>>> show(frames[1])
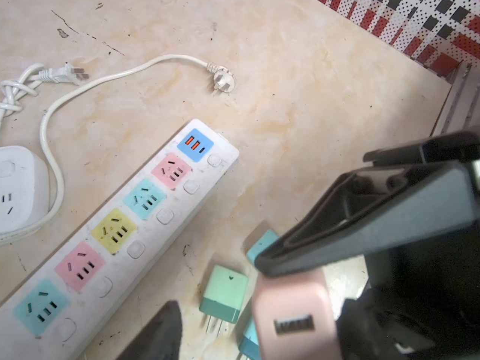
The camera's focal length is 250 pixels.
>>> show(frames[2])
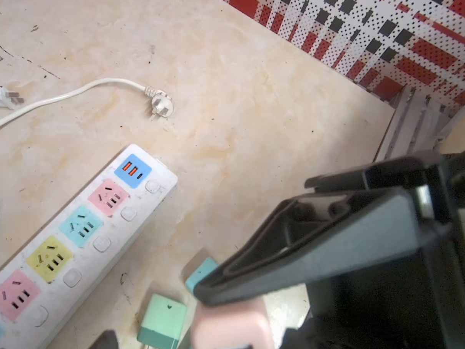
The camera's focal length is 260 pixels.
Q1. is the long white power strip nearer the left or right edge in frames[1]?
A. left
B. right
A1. A

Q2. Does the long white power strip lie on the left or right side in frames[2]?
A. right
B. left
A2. B

